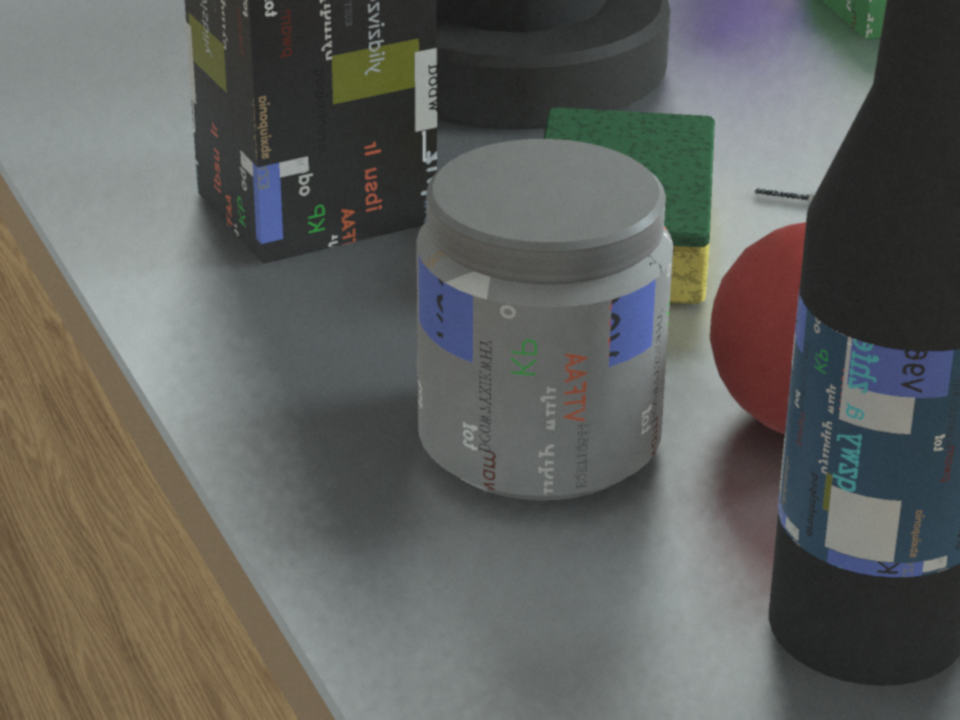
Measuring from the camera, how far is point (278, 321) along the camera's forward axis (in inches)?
32.20

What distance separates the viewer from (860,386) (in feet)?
1.938

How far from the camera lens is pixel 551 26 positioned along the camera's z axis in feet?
3.178

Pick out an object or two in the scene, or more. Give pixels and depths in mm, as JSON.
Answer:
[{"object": "bolt", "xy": [785, 194], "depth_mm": 904}]

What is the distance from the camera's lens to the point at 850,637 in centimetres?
63.3

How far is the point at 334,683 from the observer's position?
25.17 inches

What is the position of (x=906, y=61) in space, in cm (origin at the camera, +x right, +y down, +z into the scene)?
(10.9, -7.6, 55.7)

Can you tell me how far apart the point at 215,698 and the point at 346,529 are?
89.2 cm

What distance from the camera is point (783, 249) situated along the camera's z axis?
2.378 feet

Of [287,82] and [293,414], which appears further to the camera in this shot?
[287,82]

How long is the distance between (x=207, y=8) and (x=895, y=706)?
0.387 metres

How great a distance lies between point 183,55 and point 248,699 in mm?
661

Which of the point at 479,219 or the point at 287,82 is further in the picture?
the point at 287,82

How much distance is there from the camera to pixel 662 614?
668mm

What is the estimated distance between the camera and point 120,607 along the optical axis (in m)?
1.653

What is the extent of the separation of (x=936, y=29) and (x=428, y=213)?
0.658 feet

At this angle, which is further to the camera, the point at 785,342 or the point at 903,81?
the point at 785,342

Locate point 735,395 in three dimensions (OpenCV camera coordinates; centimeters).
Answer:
(8.7, 1.2, 73.8)
